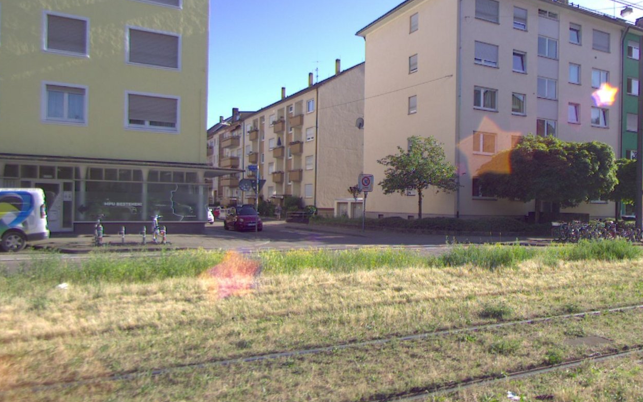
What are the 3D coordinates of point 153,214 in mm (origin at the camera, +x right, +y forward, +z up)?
(-6355, 20590, -503)

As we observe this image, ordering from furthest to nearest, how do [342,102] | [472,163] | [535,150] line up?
[342,102], [472,163], [535,150]

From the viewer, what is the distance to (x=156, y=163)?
22978 mm

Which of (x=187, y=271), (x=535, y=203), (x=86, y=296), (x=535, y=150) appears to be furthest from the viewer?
(x=535, y=203)

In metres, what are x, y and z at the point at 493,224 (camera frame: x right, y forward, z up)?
(9.27, 26.50, -1.22)

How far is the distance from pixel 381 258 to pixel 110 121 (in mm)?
16673

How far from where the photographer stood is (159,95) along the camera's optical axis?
24487 millimetres

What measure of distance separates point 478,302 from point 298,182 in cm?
5012

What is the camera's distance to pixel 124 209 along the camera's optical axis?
2387 cm

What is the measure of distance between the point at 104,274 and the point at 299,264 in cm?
339

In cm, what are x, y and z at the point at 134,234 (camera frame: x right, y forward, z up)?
(-789, 2310, -138)

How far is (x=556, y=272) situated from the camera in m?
10.6

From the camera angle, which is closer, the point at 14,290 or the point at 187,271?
the point at 14,290

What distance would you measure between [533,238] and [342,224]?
13.8 metres

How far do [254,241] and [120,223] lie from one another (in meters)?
5.94

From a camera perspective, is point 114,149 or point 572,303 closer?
point 572,303

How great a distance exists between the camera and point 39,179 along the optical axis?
75.6 ft

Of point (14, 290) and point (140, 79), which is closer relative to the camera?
point (14, 290)

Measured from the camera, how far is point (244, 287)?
28.4 ft

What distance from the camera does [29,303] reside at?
24.0ft

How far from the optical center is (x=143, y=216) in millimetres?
24230

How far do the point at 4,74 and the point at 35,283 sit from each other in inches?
677

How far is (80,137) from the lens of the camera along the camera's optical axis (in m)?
23.2
